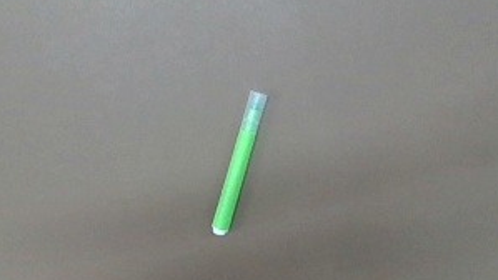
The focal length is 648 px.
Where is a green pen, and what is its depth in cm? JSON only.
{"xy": [238, 165], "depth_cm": 56.7}
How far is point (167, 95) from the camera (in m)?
0.567
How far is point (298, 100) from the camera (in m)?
0.564
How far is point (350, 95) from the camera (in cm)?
56.1
